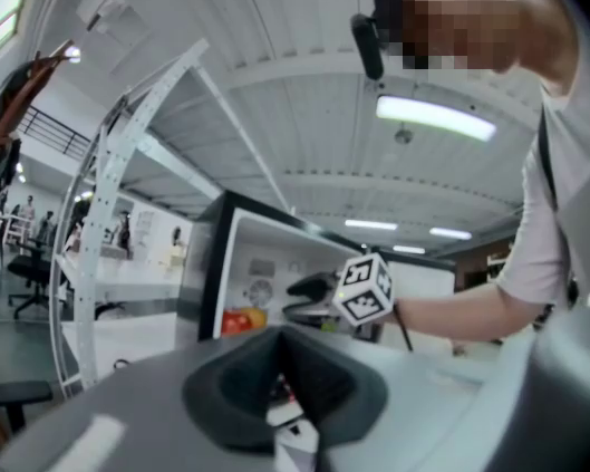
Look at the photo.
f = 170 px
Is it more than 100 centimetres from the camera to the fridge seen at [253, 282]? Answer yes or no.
No
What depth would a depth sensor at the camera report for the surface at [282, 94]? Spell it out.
One hundred forty-seven centimetres
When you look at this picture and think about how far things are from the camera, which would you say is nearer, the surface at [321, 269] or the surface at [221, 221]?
The surface at [221, 221]
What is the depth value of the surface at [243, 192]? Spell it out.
One hundred fifty-nine centimetres
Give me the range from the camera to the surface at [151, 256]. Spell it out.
Three hundred nineteen centimetres
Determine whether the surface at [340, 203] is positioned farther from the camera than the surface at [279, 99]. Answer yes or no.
Yes
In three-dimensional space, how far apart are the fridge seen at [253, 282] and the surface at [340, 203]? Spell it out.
Three hundred seventy-three centimetres
